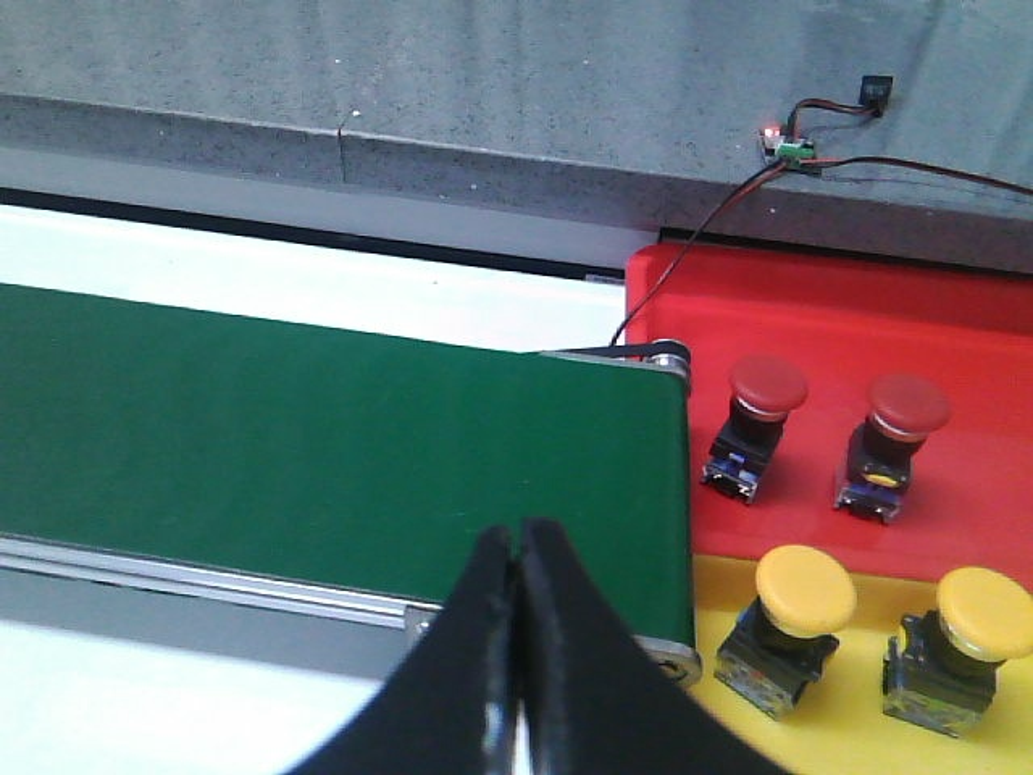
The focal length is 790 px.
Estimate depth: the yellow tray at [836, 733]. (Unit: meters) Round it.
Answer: Approximately 0.35 m.
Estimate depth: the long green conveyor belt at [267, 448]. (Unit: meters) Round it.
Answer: Approximately 0.36 m.
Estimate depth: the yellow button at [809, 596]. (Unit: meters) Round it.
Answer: Approximately 0.31 m.
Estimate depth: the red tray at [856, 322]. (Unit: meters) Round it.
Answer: Approximately 0.55 m.
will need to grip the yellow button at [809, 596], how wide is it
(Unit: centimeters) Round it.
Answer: roughly 4 cm
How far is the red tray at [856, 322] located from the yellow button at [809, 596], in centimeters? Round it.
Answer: Straight line: 29 cm.
